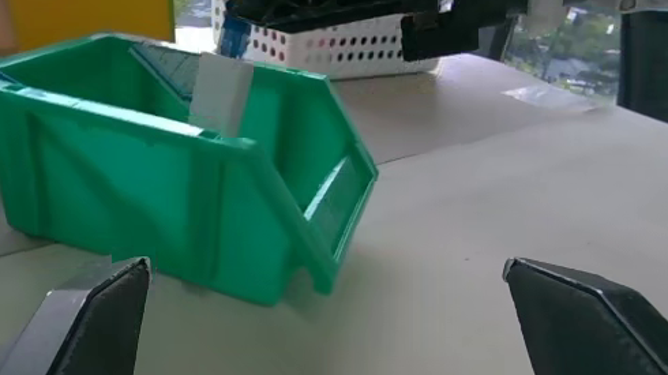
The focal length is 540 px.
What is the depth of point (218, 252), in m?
0.232
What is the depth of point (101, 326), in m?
0.077
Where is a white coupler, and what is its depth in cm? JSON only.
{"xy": [218, 90], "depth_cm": 21.8}
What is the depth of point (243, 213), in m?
0.213
